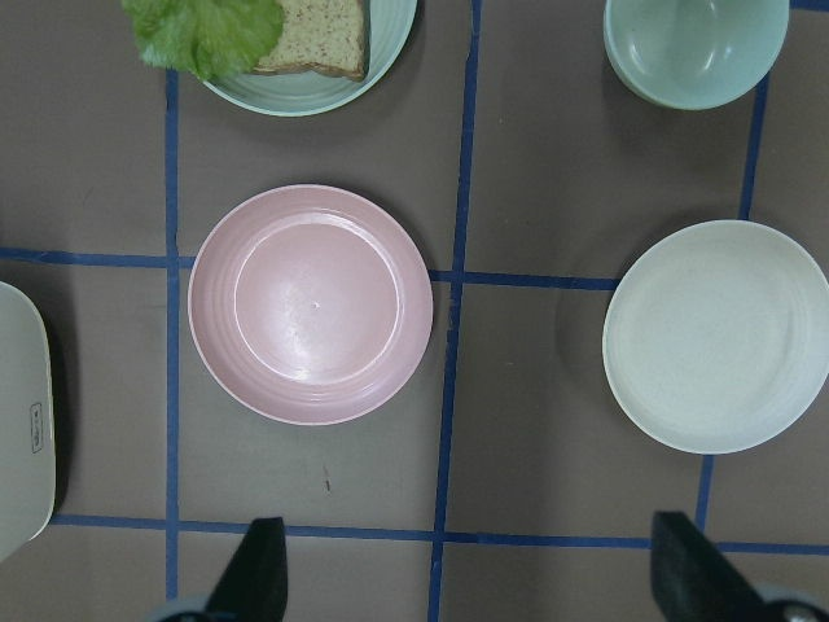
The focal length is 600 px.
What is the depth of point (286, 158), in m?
0.503
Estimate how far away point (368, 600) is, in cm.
56.3
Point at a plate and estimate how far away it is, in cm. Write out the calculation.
Location: (715, 344)
Opposite edges: (716, 222), (716, 452)
Size in pixels = 452 - 222 = 230 px
Actual size ~ 20.1 cm
Depth = focal length * actual size / size in pixels = 600 * 20.1 / 230 = 52.4 cm
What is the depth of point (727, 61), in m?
0.473
